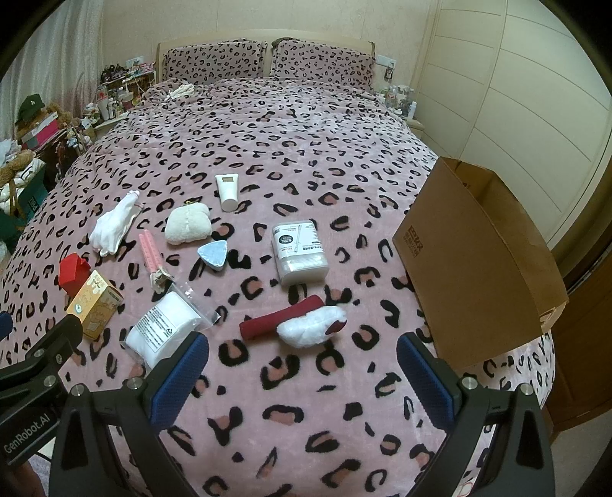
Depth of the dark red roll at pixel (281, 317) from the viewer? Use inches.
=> 9.8 inches
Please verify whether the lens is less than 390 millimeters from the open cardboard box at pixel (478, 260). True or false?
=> True
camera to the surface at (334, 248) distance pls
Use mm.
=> 346 millimeters
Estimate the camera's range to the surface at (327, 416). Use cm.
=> 21.4 centimeters
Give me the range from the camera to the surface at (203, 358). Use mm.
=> 103 millimeters
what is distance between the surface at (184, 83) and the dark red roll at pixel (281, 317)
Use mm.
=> 1545 millimeters
